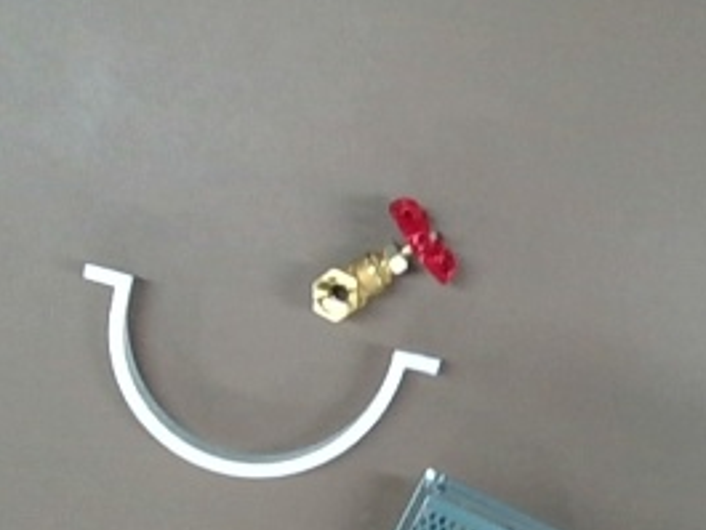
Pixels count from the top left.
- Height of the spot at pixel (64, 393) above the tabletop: 0.0 cm
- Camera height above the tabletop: 57.8 cm
